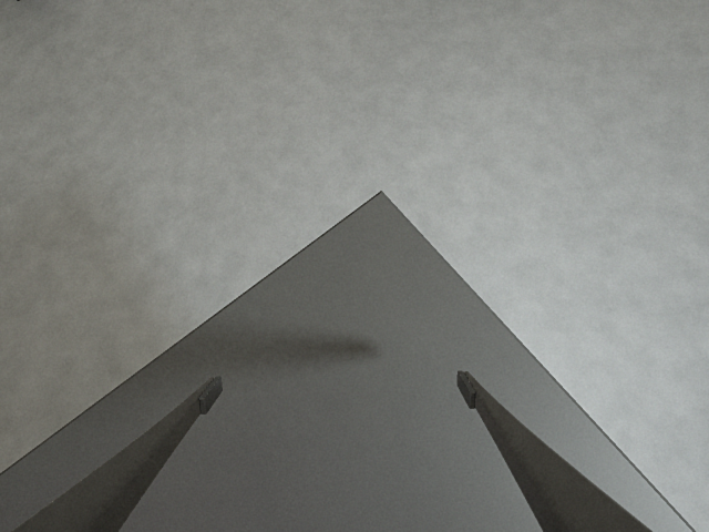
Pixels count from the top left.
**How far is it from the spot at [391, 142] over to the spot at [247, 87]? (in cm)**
approx. 50 centimetres

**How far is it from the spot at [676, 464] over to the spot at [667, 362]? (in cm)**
approx. 21 centimetres

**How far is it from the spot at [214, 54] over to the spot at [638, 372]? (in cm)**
approx. 149 centimetres

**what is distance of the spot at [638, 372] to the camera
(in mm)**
approx. 833 millimetres

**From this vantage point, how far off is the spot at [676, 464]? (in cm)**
approx. 78 centimetres

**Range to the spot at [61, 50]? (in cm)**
approx. 127 centimetres

